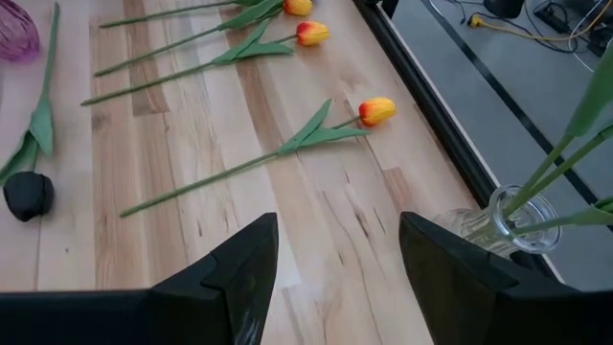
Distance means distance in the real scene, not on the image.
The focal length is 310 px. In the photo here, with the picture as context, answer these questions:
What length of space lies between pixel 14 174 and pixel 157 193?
0.390ft

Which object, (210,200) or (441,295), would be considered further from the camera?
(210,200)

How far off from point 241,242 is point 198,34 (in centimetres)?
43.7

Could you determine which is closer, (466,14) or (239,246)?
(239,246)

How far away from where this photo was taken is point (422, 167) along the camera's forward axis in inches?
14.92

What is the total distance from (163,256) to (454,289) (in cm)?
28.1

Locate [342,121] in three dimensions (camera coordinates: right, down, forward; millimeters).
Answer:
(40, -68, 397)

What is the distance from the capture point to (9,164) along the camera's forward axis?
0.305 m

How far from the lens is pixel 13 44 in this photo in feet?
1.157

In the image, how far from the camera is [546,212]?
207 millimetres

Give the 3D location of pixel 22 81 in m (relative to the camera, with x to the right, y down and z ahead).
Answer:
(-0.337, -0.108, 0.360)

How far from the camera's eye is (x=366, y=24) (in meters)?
0.501

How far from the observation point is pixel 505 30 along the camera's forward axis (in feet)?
6.879

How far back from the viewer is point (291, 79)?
42.0 centimetres

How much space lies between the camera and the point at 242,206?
1.063ft

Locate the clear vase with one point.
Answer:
[513,225]

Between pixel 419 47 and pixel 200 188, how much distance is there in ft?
6.260

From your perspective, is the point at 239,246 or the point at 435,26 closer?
the point at 239,246
